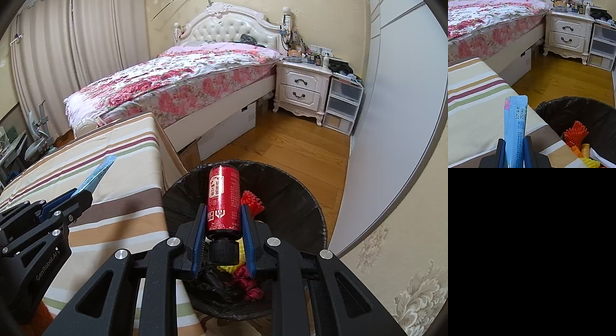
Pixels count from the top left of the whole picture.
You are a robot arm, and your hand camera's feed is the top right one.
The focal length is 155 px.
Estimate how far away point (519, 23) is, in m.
1.058
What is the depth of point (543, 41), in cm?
170.8
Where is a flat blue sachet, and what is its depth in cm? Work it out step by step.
Pixel: (515, 130)
Opposite edges: (503, 137), (523, 139)
Size in the image = √((523 − 503)² + (139 − 137)²) = 20 px
Real size ≈ 1.6 cm
Distance = focal length × real size / size in the image = 155 × 1.6 / 20 = 12.4 cm
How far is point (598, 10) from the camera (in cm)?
130.5
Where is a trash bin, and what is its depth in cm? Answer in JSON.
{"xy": [615, 134], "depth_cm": 30.6}
